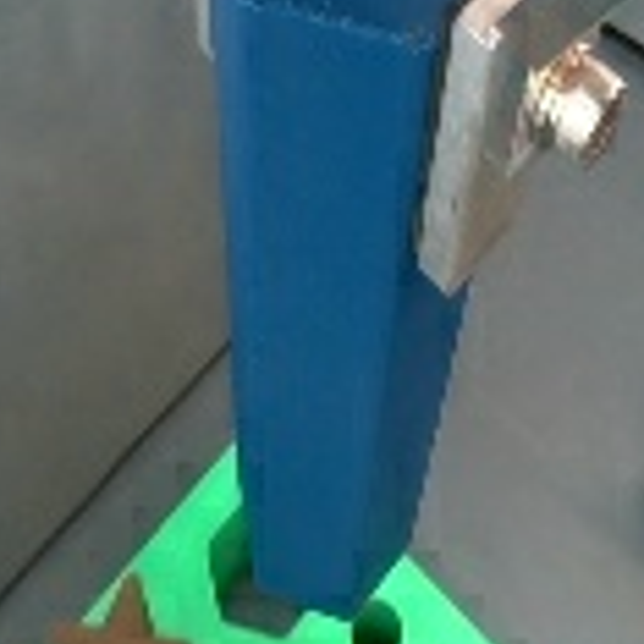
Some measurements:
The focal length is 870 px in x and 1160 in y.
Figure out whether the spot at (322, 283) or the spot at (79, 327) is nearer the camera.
spot at (322, 283)
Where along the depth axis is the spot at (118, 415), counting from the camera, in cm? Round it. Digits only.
45
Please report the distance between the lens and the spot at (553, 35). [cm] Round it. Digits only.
11
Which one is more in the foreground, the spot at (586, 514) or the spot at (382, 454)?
spot at (382, 454)
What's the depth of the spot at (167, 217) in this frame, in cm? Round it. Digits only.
46
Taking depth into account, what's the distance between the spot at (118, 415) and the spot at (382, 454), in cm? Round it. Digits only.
30
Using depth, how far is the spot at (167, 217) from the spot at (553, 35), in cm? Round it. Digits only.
37
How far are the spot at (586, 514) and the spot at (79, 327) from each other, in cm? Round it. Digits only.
27
